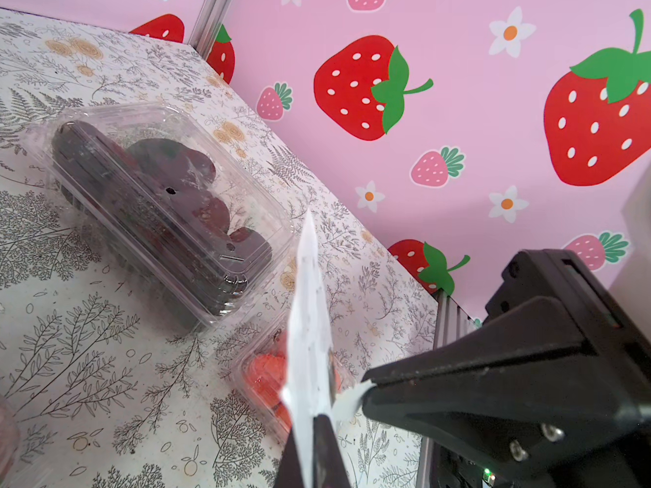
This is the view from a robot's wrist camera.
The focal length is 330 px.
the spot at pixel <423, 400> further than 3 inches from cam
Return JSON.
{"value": true}
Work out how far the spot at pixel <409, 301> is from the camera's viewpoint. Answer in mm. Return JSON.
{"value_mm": 564}
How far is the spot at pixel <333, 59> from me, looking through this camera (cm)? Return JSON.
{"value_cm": 61.9}
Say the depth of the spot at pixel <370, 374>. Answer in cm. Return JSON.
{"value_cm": 14.3}
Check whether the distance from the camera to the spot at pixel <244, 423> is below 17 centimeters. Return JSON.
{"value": false}
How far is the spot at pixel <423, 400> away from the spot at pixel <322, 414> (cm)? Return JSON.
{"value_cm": 5.4}
